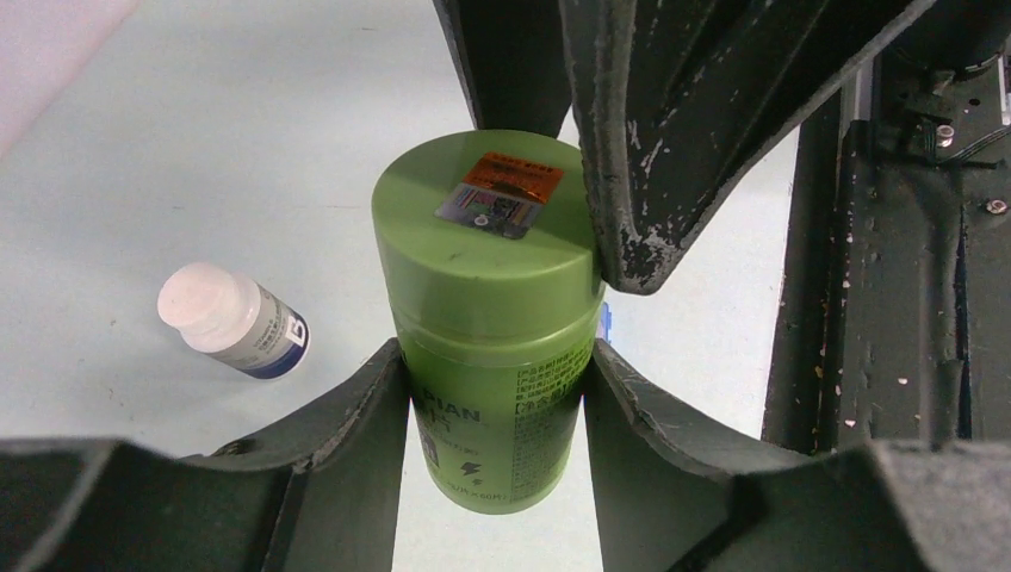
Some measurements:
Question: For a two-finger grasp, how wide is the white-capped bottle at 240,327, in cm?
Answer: I'd say 4.8 cm.

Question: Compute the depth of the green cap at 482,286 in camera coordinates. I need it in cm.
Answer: Estimated at 8.7 cm.

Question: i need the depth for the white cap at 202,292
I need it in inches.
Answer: 10.9 in from the camera.

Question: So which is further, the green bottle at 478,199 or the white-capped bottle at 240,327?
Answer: The white-capped bottle is the more distant one.

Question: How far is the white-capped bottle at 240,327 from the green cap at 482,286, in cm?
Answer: It's about 25.0 cm.

